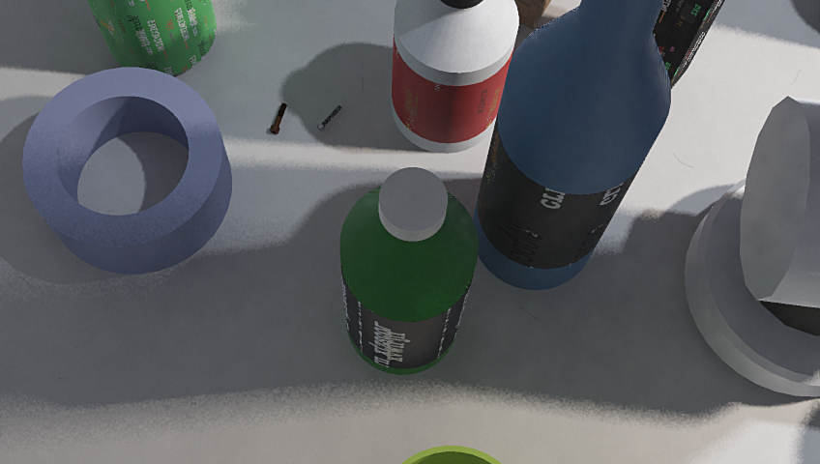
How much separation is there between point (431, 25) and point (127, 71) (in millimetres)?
193

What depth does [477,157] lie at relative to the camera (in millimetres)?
686

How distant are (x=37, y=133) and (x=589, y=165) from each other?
33.2cm

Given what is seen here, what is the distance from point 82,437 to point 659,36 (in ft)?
1.337

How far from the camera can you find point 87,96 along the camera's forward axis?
2.097 feet

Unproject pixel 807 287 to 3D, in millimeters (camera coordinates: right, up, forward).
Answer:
(190, -27, 518)

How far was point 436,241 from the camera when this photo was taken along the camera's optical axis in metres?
0.489

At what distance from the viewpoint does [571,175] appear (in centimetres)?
49.6

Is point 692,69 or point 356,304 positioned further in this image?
point 692,69

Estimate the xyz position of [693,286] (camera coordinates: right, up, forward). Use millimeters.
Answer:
(167, -32, 638)

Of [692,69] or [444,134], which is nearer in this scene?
[444,134]

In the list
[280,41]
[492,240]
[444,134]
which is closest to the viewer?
[492,240]

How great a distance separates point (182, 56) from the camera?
678 millimetres

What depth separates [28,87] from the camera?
693mm

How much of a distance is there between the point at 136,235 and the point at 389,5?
237 mm

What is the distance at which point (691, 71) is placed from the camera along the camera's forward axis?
2.339 ft

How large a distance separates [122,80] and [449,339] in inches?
9.74

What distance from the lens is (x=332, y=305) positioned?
64.8cm

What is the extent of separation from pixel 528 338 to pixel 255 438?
0.557ft

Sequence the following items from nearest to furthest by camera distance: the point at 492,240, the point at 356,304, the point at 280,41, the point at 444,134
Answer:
the point at 356,304 < the point at 492,240 < the point at 444,134 < the point at 280,41

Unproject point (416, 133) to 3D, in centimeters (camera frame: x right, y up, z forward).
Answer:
(0.4, 6.1, 67.3)

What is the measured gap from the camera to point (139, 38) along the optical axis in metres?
0.647
